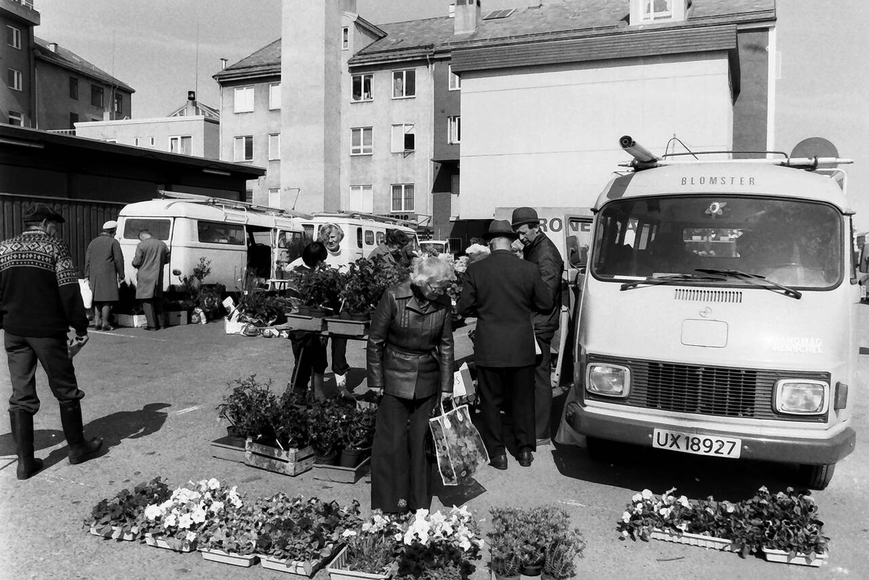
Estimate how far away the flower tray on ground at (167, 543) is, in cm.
437.9
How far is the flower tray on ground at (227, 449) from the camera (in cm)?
615.6
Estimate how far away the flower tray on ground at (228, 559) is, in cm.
423.0
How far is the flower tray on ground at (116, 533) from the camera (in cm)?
449.2
